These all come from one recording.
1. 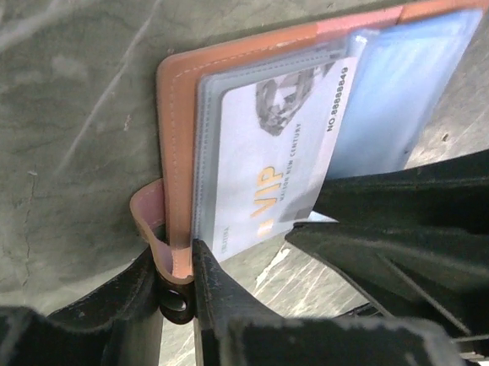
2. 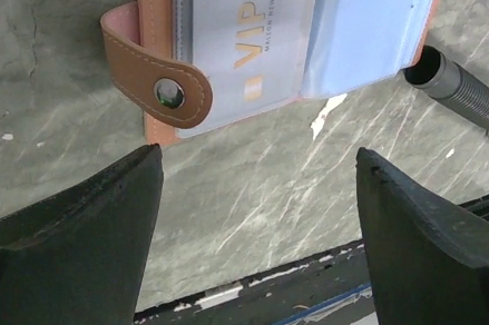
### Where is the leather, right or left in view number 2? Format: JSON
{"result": "left"}

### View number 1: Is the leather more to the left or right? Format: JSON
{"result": "left"}

